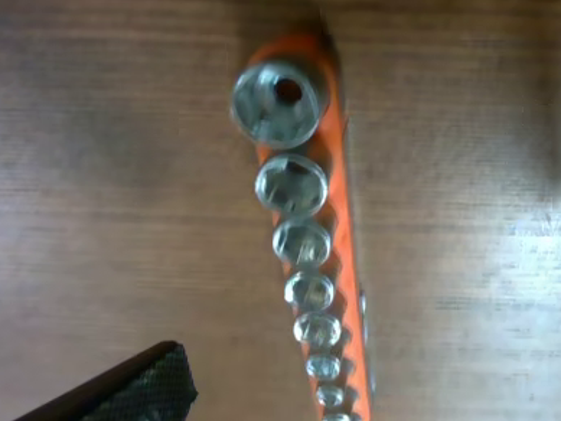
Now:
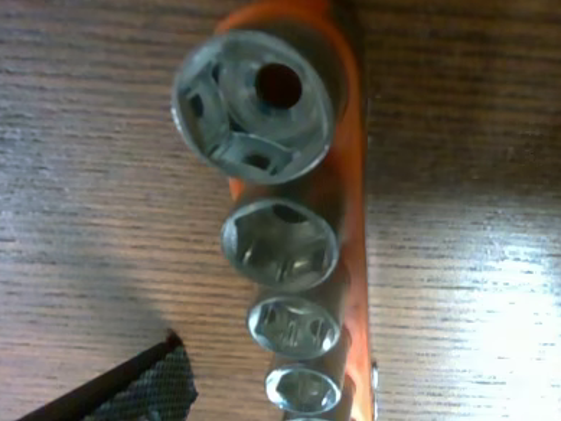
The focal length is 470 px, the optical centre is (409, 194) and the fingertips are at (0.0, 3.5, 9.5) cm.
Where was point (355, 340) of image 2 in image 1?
[344, 265]
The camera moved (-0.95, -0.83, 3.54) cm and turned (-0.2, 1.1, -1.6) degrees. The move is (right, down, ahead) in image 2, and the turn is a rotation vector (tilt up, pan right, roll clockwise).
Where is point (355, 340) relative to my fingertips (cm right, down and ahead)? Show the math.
In image 1: (344, 265)
Lens distortion: small
Without the rotation = (344, 265) rotated by (0.2, -1.1, 1.6) degrees = (333, 262)
Shift in y = 262 - 340 = -78 px
Pixels from centre = 262 - 194 = 68 px
Depth = (focal length * move down - pixels from centre * move ahead) / shift = (470 * (-0.83) - 68 * 3.54) / (-78) = (-390.1 - 240.72) / (-78) = -630.82 / (-78) = 8.1 cm
Right of the camera = (x - centre x) * depth / focal length = (355 - 409) * 8.1 / 470 = -0.9 cm
Down from the camera = (y - centre y) * depth / focal length = (340 - 194) * 8.1 / 470 = 2.5 cm
From the fingertips = (right, down, depth) - fingertips = (-0.9, 2.5, 8.1) - (0.0, 3.5, 9.5) = (-0.9, -1.0, -1.4) cm
Between the fingers? maybe
